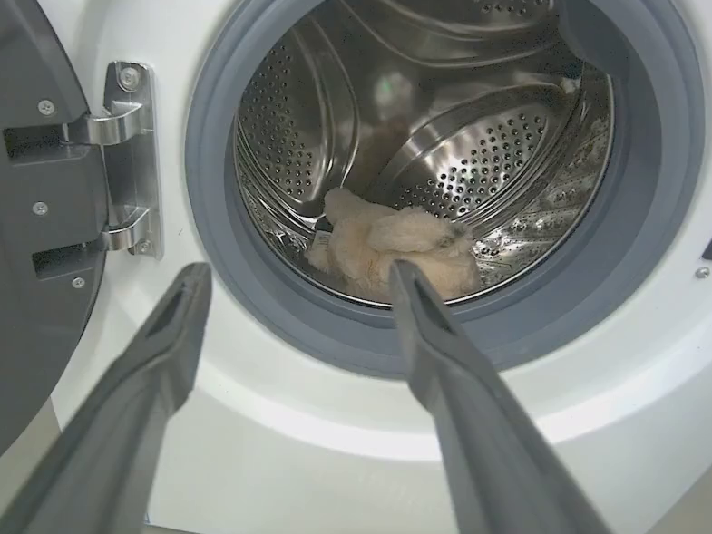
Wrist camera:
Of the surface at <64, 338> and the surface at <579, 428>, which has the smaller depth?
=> surface at <64, 338>
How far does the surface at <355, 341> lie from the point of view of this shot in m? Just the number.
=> 0.389
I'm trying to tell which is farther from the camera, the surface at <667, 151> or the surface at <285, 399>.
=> surface at <285, 399>
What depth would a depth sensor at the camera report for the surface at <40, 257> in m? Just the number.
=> 0.253
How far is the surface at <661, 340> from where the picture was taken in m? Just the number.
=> 0.366
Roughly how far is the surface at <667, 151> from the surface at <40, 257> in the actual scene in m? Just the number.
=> 0.395
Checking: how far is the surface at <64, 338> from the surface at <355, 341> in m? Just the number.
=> 0.223
